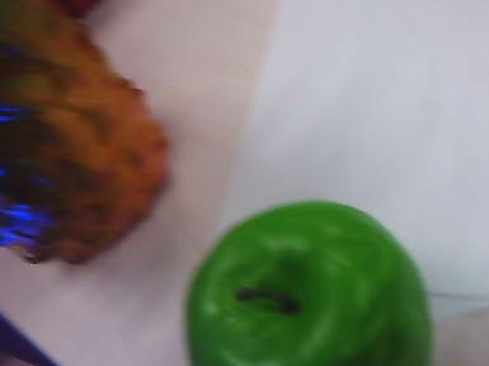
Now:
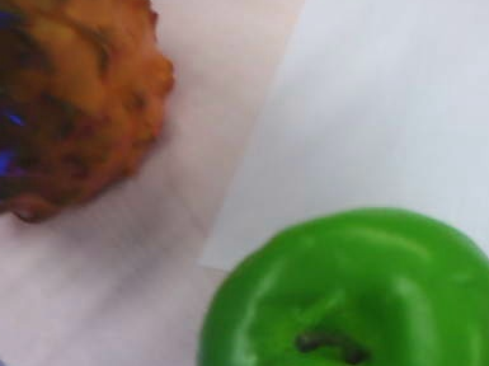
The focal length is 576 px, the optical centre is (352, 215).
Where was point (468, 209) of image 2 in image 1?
[406, 198]
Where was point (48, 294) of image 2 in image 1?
[92, 316]
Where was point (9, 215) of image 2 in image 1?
[58, 260]
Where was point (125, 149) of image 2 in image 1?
[133, 195]
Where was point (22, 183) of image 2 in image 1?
[58, 231]
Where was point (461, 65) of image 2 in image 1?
[394, 85]
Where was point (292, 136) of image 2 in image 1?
[265, 165]
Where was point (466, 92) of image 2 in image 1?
[399, 106]
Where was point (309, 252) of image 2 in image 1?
[247, 237]
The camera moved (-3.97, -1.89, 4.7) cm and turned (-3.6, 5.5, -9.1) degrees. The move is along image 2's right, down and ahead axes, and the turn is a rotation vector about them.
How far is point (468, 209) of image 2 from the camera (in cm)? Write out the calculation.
Same point in image 1: (406, 198)
Lens distortion: small
Without the rotation = (406, 198) rotated by (3.6, -5.5, 9.1) degrees = (356, 166)
Shift in x = 356 - 468 = -112 px
Pixels from centre = 356 - 352 = 4 px
Depth = (focal length * move right - pixels from centre * move ahead) / shift = (576 * (-3.97) - 4 * 4.7) / (-112) = (-2286.72 - 18.8) / (-112) = -2305.52 / (-112) = 20.6 cm
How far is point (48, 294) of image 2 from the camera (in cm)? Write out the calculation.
Same point in image 1: (92, 316)
Lens distortion: small
Without the rotation = (92, 316) rotated by (3.6, -5.5, 9.1) degrees = (14, 235)
Shift in y = 235 - 294 = -59 px
Pixels from centre = 235 - 215 = 20 px
Depth = (focal length * move down - pixels from centre * move ahead) / shift = (576 * (-1.89) - 20 * 4.7) / (-59) = (-1088.64 - 94) / (-59) = -1182.64 / (-59) = 20.0 cm
